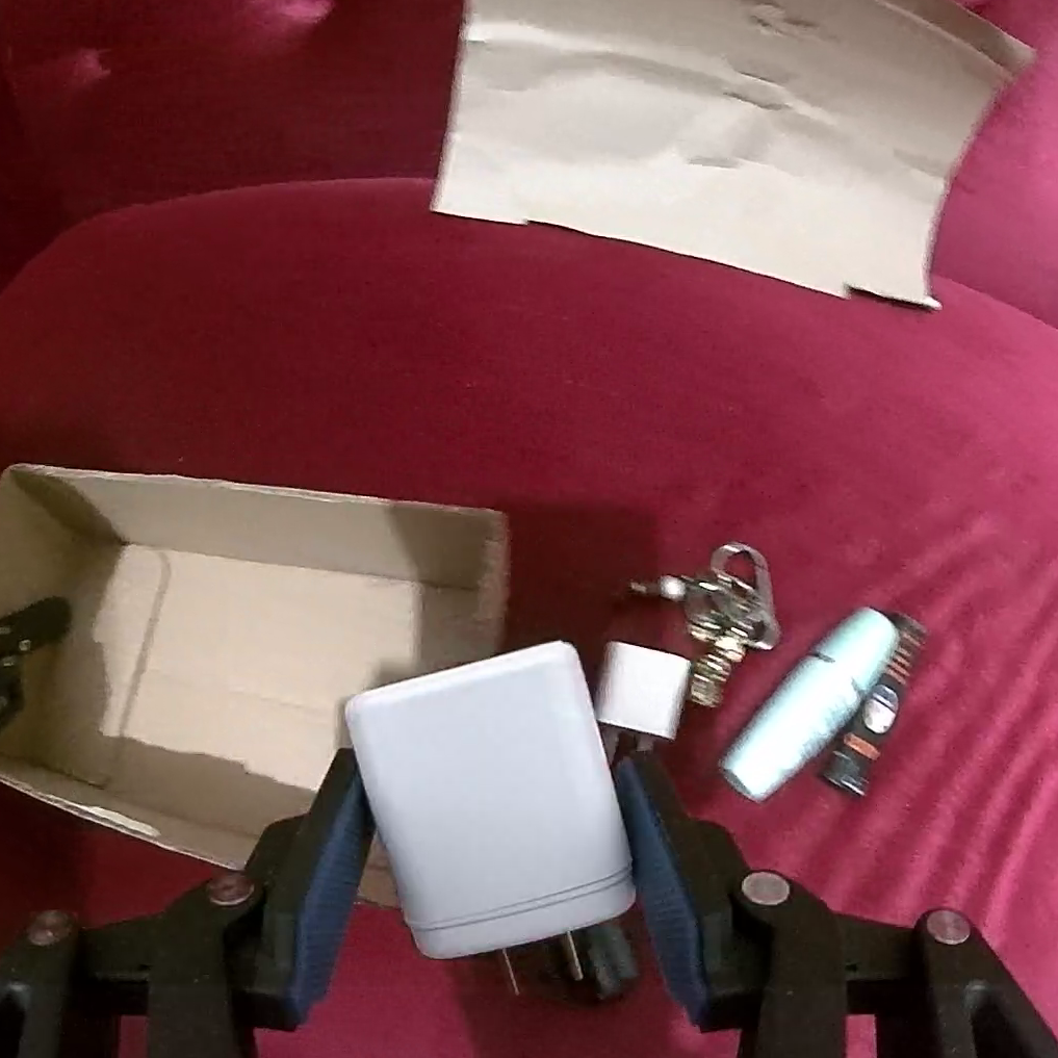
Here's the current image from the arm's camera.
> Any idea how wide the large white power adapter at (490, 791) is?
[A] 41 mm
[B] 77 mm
A
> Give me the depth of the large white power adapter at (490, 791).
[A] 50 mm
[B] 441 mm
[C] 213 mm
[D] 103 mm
D
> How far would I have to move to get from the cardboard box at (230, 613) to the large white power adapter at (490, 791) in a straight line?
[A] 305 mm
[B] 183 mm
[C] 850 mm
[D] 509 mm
B
